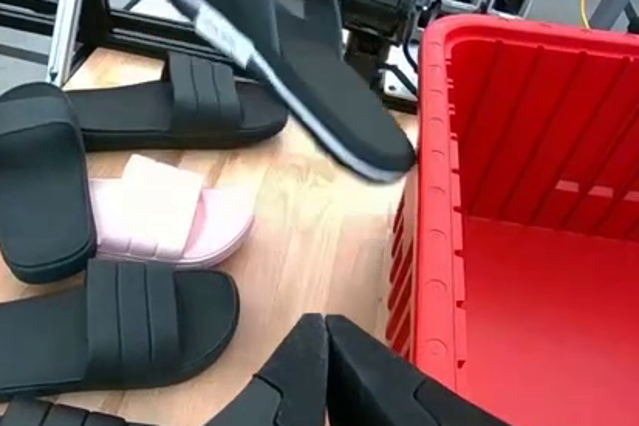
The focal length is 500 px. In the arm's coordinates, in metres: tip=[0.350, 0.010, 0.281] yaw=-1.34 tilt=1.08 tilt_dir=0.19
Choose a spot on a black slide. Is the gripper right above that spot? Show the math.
Black slide: at (127, 332)
Going straight down, the gripper lands: below the picture
Error right in the picture: about -0.097 m
Error up in the picture: about 0.135 m
Picture right, in the arm's axes = (cos(yaw), sin(yaw)) = (cos(-1.34), sin(-1.34)) = (0.229, -0.973)
Picture up, in the arm's axes = (-sin(yaw), cos(yaw)) = (0.973, 0.229)
Move = error right * picture right + error up * picture up = -0.097 * (0.229, -0.973) + 0.135 * (0.973, 0.229) = (0.109, 0.125) m
New position = tip + move = (0.350, 0.010) + (0.109, 0.125) = (0.459, 0.135) m
Distance to move = sqrt(0.109^2 + 0.125^2) = 0.166 m
Lined up (within 0.02 m)? 0.166 >= 0.02, so no
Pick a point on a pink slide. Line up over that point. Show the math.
Pink slide: at (172, 222)
Going straight down, the gripper lands: below the picture
Error right in the picture: about -0.080 m
Error up in the picture: about 0.253 m
Picture right, in the arm's axes = (cos(yaw), sin(yaw)) = (cos(-1.34), sin(-1.34)) = (0.229, -0.973)
Picture up, in the arm's axes = (-sin(yaw), cos(yaw)) = (0.973, 0.229)
Move = error right * picture right + error up * picture up = -0.080 * (0.229, -0.973) + 0.253 * (0.973, 0.229) = (0.228, 0.136) m
New position = tip + move = (0.350, 0.010) + (0.228, 0.136) = (0.578, 0.146) m
Distance to move = sqrt(0.228^2 + 0.136^2) = 0.265 m
Lined up before moving (within 0.02 m)? 0.265 >= 0.02, so no
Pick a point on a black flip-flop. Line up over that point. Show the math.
Black flip-flop: at (28, 138)
Going straight down, the gripper lands: below the picture
Error right in the picture: about -0.214 m
Error up in the picture: about 0.309 m
Picture right, in the arm's axes = (cos(yaw), sin(yaw)) = (cos(-1.34), sin(-1.34)) = (0.229, -0.973)
Picture up, in the arm's axes = (-sin(yaw), cos(yaw)) = (0.973, 0.229)
Move = error right * picture right + error up * picture up = -0.214 * (0.229, -0.973) + 0.309 * (0.973, 0.229) = (0.252, 0.279) m
New position = tip + move = (0.350, 0.010) + (0.252, 0.279) = (0.602, 0.289) m
Distance to move = sqrt(0.252^2 + 0.279^2) = 0.376 m
Lined up before moving (within 0.02 m)? 0.376 >= 0.02, so no
